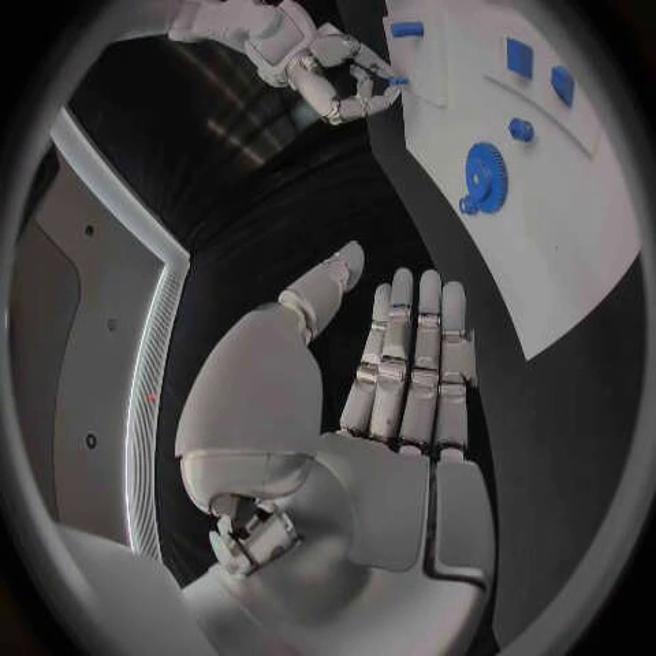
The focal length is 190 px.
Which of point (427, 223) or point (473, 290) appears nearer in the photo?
point (473, 290)

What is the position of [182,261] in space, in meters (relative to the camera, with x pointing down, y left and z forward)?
(-0.544, 1.509, 1.490)

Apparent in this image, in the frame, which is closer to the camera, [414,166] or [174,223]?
[414,166]

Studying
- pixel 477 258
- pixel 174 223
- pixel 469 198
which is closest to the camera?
pixel 469 198

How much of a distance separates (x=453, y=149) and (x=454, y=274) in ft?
0.586

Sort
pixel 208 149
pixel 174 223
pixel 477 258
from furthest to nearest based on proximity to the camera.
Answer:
1. pixel 174 223
2. pixel 208 149
3. pixel 477 258

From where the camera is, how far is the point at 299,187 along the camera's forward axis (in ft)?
4.532

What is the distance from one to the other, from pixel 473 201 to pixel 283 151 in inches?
62.68

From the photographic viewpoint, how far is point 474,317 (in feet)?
0.808

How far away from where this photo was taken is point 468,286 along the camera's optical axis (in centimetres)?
25.0

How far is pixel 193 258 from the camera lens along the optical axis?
1625mm

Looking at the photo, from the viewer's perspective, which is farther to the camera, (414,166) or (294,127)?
(294,127)

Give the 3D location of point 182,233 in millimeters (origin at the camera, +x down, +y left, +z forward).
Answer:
(-786, 1521, 1451)

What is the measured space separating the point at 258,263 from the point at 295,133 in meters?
0.875

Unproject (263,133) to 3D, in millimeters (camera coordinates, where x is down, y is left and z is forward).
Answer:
(-1160, 497, 1030)

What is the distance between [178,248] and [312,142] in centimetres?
152.4

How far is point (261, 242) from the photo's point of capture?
4.365 feet

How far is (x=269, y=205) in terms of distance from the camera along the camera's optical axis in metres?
1.443

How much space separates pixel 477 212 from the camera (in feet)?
0.510

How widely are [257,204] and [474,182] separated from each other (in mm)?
1810

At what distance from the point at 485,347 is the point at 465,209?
0.171m

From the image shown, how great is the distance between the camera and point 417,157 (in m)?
0.279

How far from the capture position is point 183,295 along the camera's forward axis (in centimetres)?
147.9
